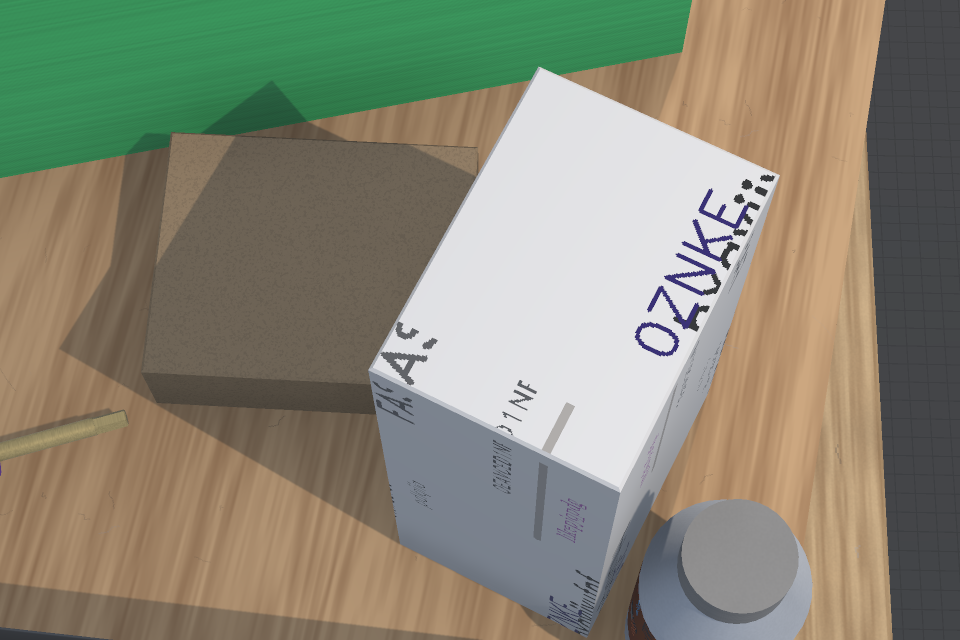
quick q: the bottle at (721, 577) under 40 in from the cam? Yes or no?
yes
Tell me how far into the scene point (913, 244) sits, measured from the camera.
59.9 in
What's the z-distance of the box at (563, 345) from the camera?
17.6 in
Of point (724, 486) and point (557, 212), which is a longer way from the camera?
point (724, 486)
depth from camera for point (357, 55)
24.3 in
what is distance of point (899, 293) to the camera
59.4 in
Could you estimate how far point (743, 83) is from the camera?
25.9 in
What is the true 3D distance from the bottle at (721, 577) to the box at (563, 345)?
3.5 in
